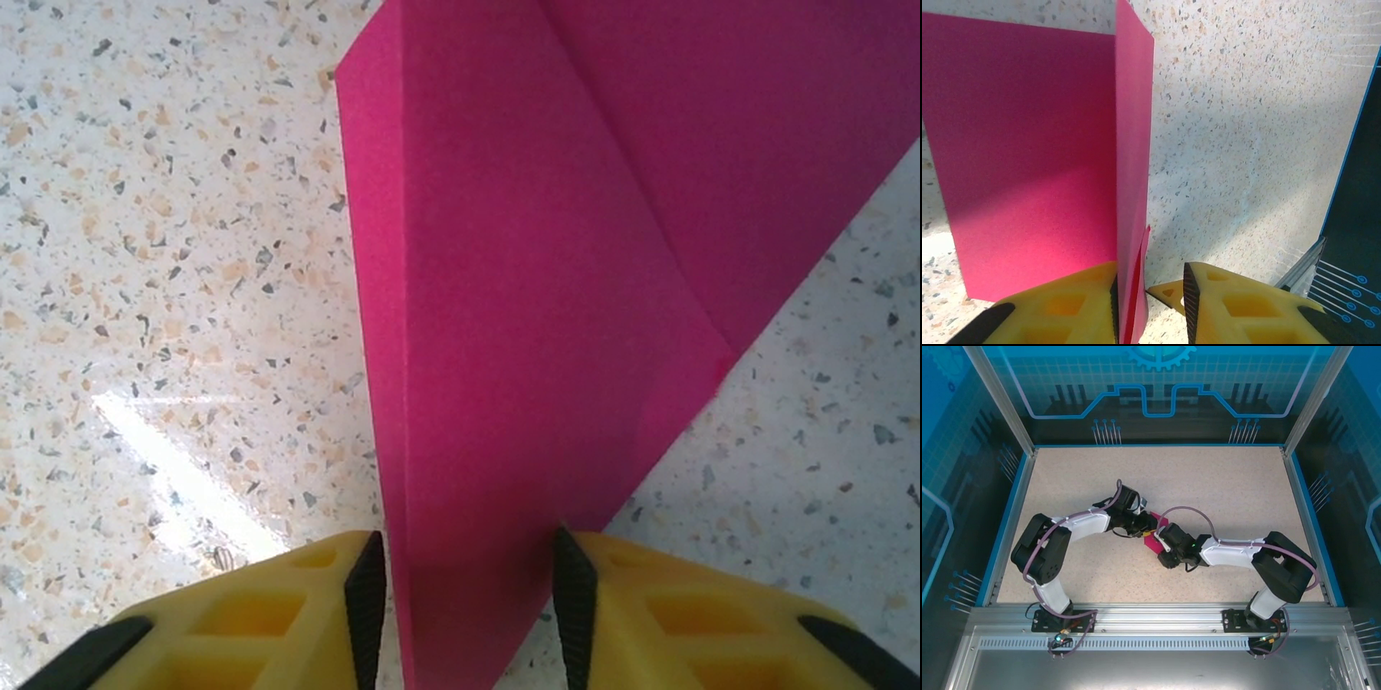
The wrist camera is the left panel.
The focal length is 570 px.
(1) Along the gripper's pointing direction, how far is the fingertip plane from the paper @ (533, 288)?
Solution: The forward distance from the fingertips along the tool axis to the paper @ (533, 288) is 24 mm.
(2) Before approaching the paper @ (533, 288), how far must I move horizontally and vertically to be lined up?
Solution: The in-plane displacement between the gripper axis and the paper @ (533, 288) amounts to 11 mm right and 39 mm up.
